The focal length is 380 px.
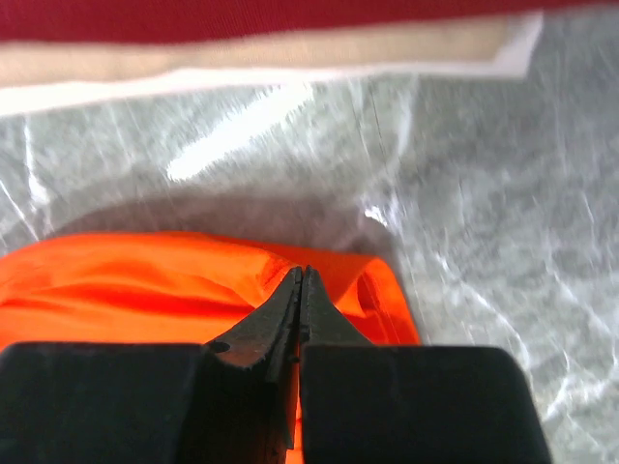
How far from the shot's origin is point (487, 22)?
0.12 metres

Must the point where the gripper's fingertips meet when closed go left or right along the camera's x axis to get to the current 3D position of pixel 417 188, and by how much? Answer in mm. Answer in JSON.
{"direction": "right", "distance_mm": 50}

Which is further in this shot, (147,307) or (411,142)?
(147,307)

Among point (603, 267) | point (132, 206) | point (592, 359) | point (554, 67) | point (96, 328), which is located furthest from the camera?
point (96, 328)

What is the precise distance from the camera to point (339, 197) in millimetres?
183

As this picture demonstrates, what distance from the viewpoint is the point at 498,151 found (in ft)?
0.51

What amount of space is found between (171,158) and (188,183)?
15 mm

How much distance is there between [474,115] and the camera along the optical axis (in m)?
0.15

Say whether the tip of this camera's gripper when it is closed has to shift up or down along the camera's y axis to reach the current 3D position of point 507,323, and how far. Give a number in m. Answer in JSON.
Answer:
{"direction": "down", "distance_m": 0.029}

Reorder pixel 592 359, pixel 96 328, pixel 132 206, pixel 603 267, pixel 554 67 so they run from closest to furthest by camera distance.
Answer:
pixel 554 67
pixel 603 267
pixel 592 359
pixel 132 206
pixel 96 328

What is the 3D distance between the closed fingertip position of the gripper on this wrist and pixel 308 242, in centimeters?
5.2

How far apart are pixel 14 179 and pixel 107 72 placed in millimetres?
149

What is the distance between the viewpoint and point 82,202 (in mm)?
228

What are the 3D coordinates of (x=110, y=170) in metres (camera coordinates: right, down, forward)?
(-0.116, -0.033, 0.212)

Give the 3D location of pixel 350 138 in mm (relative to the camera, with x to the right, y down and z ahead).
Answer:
(15, -41, 169)

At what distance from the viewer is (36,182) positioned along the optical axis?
231mm

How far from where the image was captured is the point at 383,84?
15.5 cm

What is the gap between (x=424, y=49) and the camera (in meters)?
0.12

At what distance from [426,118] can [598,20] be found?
0.06 meters

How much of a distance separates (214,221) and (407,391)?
19.0 cm

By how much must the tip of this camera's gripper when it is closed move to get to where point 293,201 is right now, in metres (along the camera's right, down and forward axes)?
(-0.007, -0.033, 0.042)

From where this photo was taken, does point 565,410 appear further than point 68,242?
No

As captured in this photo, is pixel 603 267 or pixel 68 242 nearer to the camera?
pixel 603 267

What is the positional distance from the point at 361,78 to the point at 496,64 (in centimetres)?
5.2

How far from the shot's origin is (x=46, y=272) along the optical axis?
0.24 metres

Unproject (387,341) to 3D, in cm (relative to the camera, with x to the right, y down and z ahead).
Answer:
(3.8, 6.1, 20.8)
